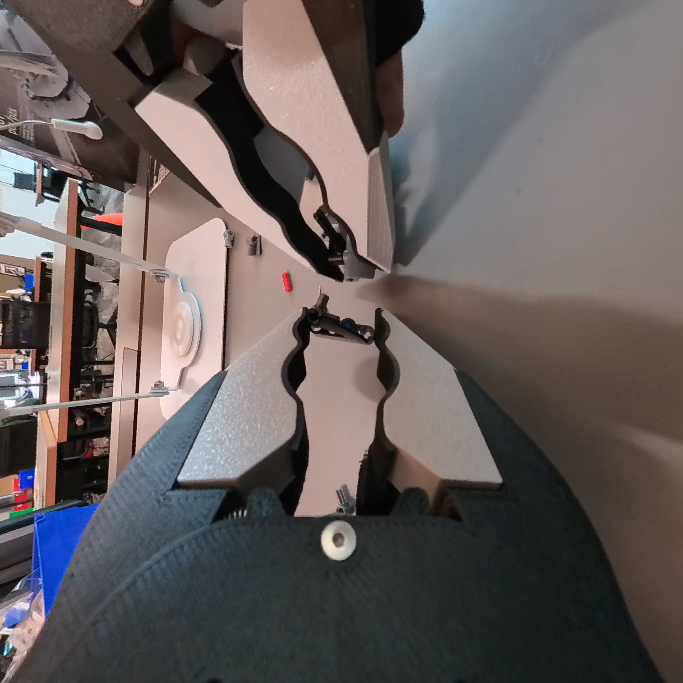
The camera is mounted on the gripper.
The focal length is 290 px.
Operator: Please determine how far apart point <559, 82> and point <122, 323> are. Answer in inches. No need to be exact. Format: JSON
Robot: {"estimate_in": 26}
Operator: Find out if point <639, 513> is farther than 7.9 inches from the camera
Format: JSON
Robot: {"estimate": false}
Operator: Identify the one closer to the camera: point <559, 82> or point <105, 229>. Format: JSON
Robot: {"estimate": "point <559, 82>"}
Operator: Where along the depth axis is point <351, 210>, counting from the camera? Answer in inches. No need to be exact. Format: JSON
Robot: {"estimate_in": 4}
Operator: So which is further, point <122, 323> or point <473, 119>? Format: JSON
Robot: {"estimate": "point <122, 323>"}
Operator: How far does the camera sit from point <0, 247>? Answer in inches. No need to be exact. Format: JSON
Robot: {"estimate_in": 195}
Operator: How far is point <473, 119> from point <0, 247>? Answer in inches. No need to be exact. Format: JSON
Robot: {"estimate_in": 308}
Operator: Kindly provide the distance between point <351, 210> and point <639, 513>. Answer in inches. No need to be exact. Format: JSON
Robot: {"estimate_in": 5}
